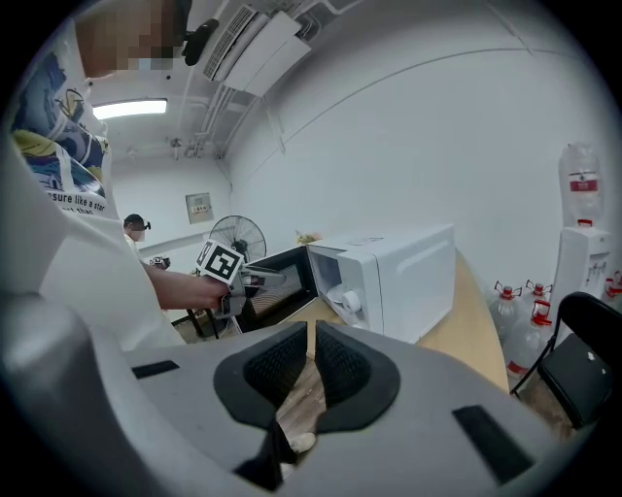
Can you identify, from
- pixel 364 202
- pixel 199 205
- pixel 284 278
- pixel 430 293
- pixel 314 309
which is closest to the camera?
pixel 430 293

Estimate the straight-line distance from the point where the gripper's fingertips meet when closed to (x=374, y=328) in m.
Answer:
0.18

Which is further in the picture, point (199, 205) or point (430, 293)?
point (199, 205)

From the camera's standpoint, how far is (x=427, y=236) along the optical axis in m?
0.24

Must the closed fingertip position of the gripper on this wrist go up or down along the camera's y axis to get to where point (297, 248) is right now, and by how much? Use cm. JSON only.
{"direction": "up", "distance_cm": 5.3}

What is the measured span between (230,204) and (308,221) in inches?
85.23

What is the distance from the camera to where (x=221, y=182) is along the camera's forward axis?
2596 mm

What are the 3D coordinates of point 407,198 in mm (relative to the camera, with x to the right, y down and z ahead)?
(643, -332, 854)

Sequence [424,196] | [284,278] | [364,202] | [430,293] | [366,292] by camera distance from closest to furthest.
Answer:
[366,292], [430,293], [284,278], [424,196], [364,202]

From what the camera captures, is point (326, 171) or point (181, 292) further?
point (326, 171)

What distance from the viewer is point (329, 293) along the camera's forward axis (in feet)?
1.77

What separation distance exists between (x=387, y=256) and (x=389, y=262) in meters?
0.01

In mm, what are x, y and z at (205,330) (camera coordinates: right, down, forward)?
(-1578, 1232, 1737)

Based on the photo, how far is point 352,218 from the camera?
1174 mm

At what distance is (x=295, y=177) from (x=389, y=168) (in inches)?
37.29

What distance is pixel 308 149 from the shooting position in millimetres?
1288

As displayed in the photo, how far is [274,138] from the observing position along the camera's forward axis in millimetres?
1550

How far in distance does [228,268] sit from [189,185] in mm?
3091

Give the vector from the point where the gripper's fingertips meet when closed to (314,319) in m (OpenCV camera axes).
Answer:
(0.017, 0.198, 0.376)

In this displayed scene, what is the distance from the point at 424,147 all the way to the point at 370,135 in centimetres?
39.7

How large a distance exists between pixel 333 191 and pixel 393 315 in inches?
46.12

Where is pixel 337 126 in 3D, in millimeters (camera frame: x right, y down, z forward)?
(223, -1039, 1036)

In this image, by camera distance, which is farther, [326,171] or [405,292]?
[326,171]

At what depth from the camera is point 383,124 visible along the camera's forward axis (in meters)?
0.81

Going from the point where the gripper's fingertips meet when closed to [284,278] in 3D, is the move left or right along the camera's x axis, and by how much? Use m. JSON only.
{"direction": "left", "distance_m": 0.063}

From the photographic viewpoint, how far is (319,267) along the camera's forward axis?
1.985ft

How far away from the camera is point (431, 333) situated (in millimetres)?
284
